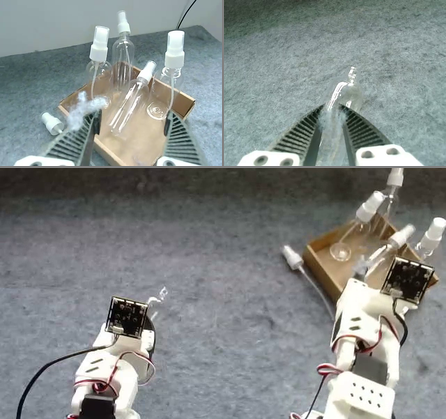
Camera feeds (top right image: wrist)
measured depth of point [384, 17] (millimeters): 258
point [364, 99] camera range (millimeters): 190
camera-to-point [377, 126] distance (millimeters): 172
